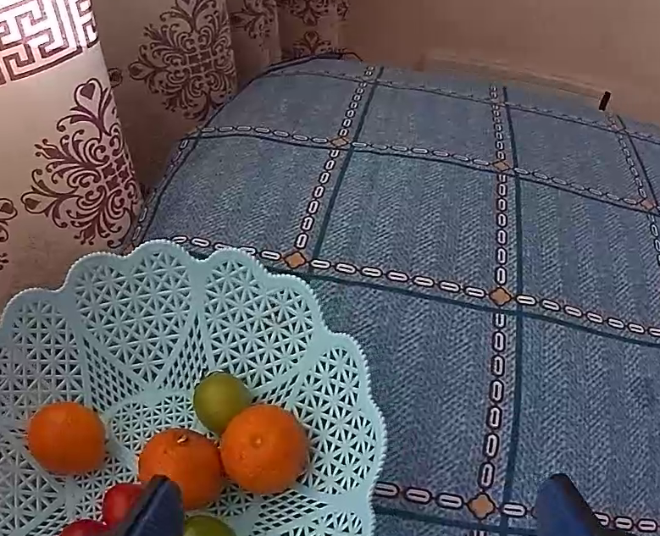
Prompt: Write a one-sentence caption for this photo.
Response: A lattice basket of mixed fruit sits beside a checked fabric surface and a patterned curtain.

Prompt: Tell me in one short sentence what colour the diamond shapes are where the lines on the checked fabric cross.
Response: The diamond shapes are orange-tan.

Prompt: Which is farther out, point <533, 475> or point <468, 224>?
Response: Point <468, 224>

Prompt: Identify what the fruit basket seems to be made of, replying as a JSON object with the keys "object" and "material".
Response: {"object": "fruit basket", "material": "plastic"}

